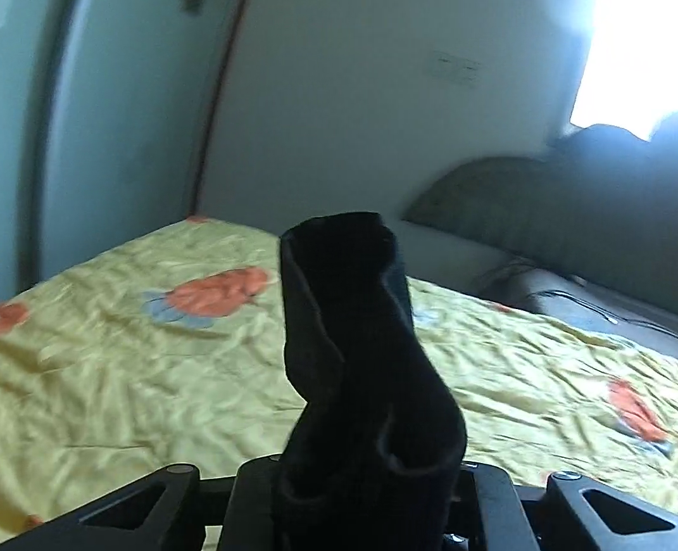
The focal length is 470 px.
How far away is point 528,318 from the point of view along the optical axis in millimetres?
823

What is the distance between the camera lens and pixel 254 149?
1.598 meters

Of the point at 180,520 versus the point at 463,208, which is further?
the point at 463,208

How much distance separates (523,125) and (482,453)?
1323 millimetres

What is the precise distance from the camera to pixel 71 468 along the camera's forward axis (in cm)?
26.4

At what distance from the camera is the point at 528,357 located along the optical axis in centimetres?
64.6

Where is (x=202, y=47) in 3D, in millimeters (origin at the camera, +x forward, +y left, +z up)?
(1328, 440, 727)

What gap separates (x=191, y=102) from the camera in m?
1.402

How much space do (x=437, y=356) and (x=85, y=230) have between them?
92.8cm

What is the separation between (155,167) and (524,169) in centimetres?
115.5

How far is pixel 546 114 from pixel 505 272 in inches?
22.10

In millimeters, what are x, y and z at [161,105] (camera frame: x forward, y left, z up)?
(1233, 513, 496)

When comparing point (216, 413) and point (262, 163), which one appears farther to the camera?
point (262, 163)

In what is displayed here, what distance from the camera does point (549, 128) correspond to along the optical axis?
1.427 meters

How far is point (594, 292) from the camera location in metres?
1.358

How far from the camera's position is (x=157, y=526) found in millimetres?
68

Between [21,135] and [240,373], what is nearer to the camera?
[240,373]

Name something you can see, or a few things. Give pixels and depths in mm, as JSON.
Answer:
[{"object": "yellow sheet", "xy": [104, 388], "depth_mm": 349}, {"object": "dark padded headboard", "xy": [673, 236], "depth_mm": 1370}]
